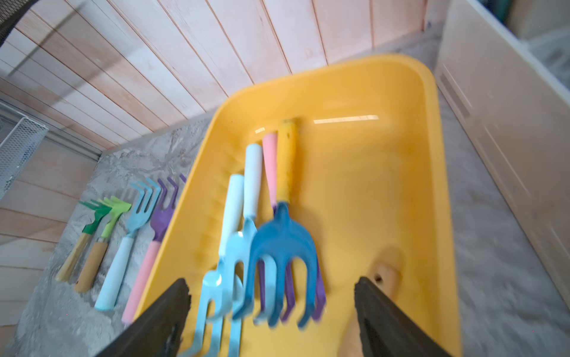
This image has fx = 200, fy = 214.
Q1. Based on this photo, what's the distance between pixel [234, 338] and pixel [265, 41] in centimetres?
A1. 39.3

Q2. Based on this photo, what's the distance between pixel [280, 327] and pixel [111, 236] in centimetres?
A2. 40.7

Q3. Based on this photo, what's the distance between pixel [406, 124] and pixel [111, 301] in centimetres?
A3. 47.9

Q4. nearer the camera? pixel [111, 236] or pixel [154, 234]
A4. pixel [154, 234]

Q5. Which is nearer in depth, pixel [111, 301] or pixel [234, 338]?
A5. pixel [234, 338]

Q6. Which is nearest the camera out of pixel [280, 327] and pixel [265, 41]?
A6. pixel [280, 327]

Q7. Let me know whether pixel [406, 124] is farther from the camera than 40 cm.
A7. No

